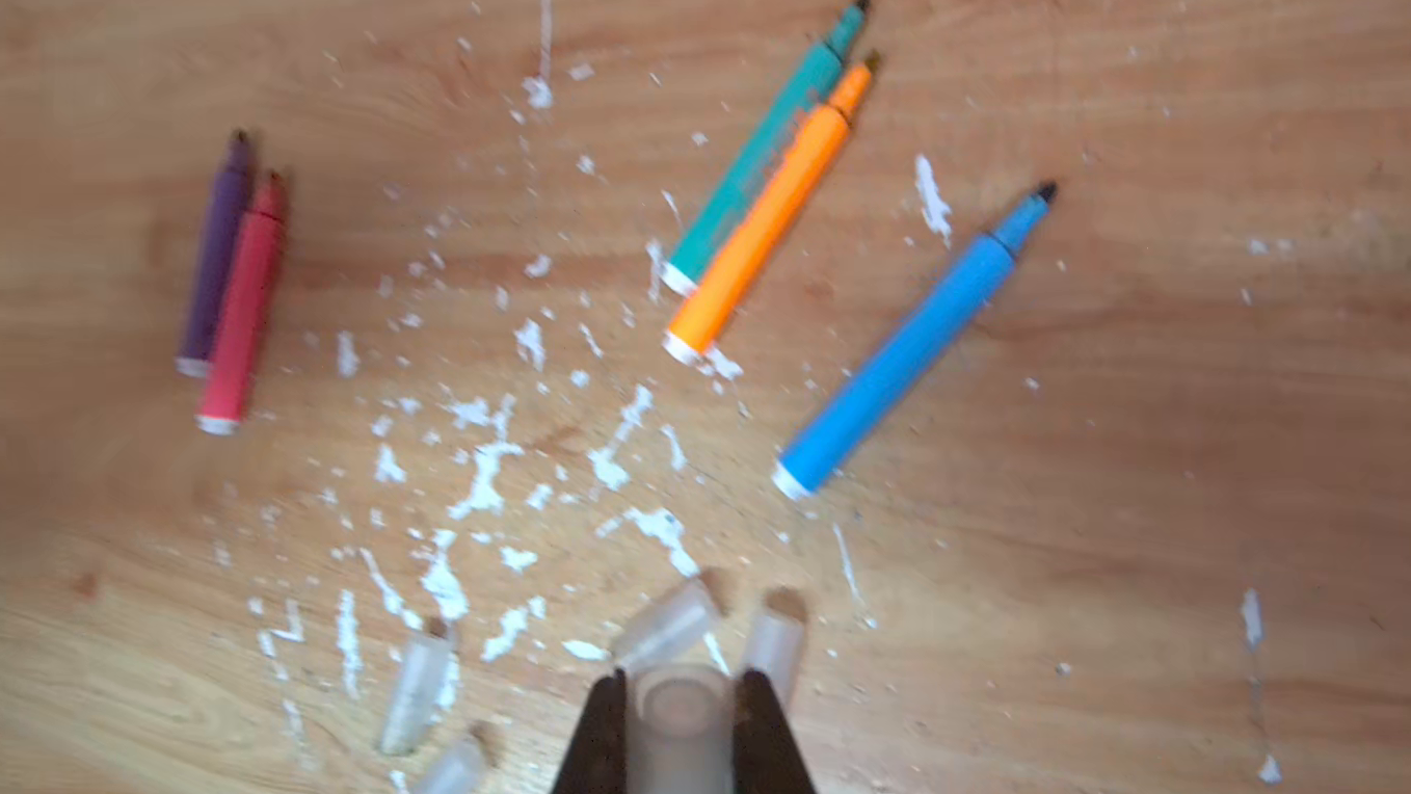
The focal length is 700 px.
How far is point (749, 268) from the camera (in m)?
0.245
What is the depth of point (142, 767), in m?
0.299
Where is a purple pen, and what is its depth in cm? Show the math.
Location: (218, 258)
Edge pixels: (183, 372), (248, 133)
Span in the image = √((248 − 183)² + (372 − 133)²) = 248 px
Actual span ≈ 12.2 cm
Depth = focal length × actual span / span in the image = 700 × 12.2 / 248 = 34.4 cm
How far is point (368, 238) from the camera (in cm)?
32.9
